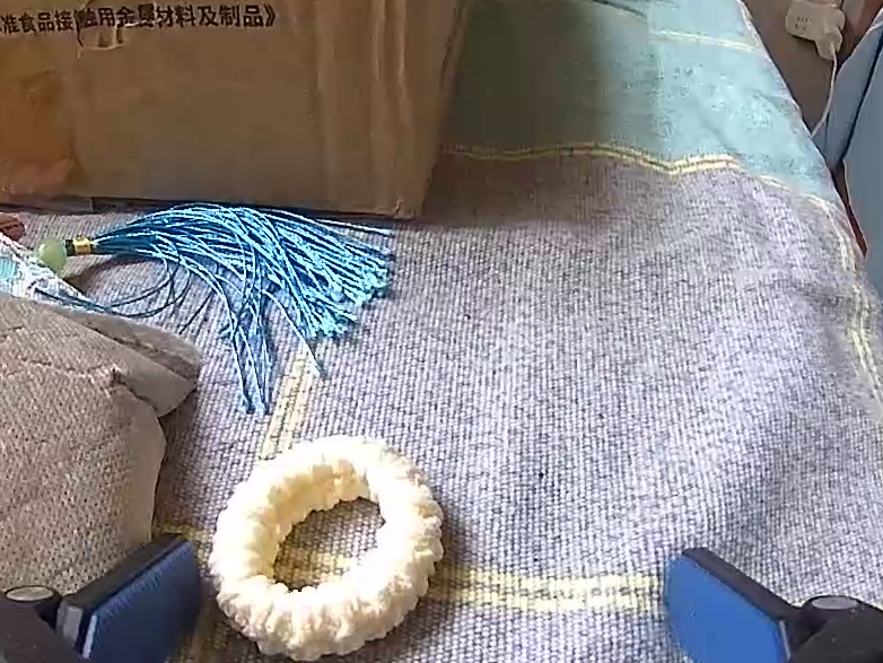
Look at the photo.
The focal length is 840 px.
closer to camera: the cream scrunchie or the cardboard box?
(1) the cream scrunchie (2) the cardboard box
1

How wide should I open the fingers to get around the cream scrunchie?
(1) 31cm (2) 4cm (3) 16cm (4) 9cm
2

